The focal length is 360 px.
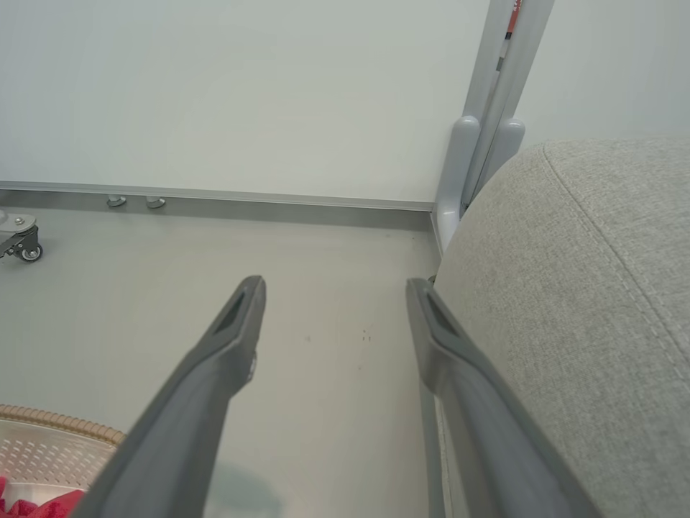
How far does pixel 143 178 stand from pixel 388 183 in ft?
1.416

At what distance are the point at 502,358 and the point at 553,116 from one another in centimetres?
44.3

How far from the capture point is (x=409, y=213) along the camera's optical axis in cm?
70.9

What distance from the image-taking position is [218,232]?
0.642 meters

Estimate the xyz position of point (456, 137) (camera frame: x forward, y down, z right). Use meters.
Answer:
(0.525, -0.179, 0.164)

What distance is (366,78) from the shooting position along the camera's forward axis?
1.585 feet

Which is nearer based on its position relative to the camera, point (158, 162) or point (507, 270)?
point (507, 270)

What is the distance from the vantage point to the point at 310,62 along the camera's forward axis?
0.471 meters

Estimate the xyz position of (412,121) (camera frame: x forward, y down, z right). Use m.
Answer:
(0.523, -0.202, 0.100)

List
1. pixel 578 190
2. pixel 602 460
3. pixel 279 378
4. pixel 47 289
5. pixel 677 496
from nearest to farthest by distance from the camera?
pixel 677 496
pixel 602 460
pixel 578 190
pixel 279 378
pixel 47 289

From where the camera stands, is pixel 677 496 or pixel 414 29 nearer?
pixel 677 496

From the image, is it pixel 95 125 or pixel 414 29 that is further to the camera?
pixel 95 125

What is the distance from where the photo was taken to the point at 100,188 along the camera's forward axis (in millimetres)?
614

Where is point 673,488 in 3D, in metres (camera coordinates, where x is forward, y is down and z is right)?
(0.114, 0.074, 0.107)

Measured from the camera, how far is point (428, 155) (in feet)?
1.825

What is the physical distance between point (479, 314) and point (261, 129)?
0.437 m

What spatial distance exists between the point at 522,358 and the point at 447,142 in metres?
0.426

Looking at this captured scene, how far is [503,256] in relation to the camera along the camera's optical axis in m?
0.232

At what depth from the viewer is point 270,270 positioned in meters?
0.579

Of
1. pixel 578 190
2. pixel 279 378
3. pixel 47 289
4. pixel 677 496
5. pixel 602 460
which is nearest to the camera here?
pixel 677 496

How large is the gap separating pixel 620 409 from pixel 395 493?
28.8 cm

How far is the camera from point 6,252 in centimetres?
52.4

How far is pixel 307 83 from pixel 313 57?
33mm
